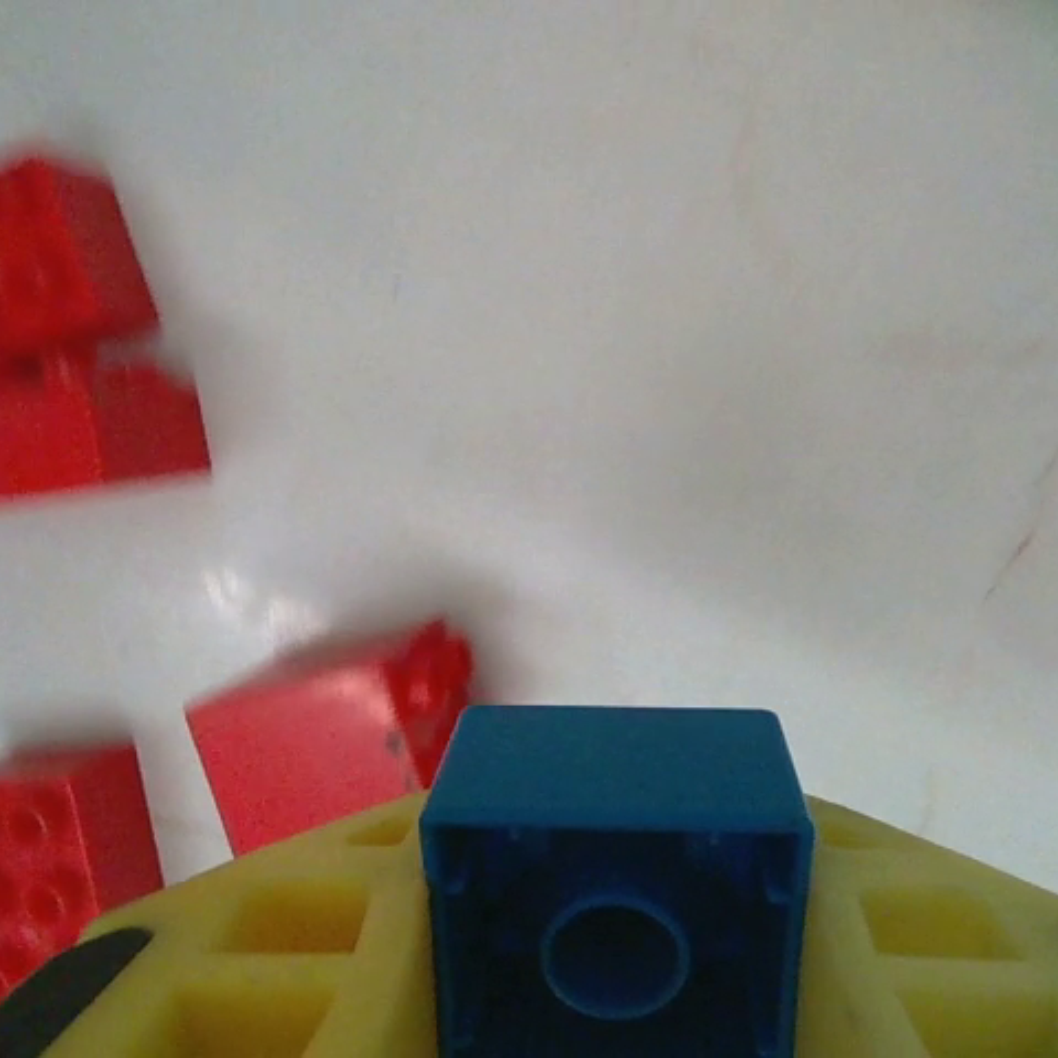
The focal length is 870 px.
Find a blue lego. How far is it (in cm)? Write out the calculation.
Position in the image: (616, 854)
Edges: (428, 881), (807, 881)
Apparent size = 807 - 428 = 379 px
Physical size ≈ 3.0 cm
Depth = focal length * physical size / apparent size = 870 * 3.0 / 379 = 6.9 cm
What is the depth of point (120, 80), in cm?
16.6
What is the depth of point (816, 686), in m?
0.164
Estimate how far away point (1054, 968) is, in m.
0.060
